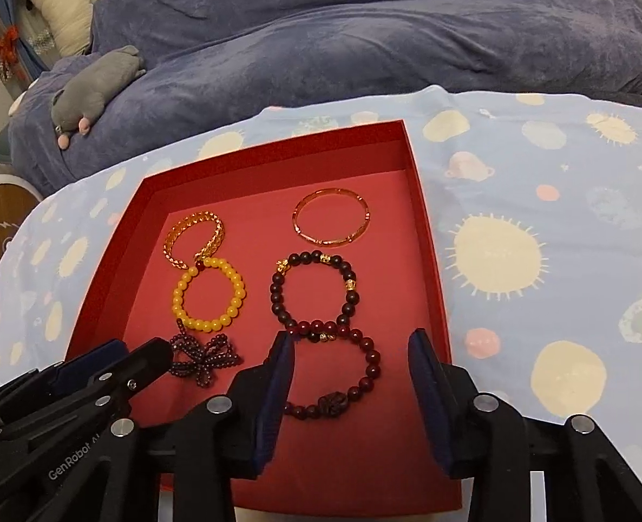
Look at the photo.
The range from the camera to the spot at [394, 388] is 0.165 m.
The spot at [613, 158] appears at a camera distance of 0.208 m.
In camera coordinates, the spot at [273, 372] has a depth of 0.096 m.
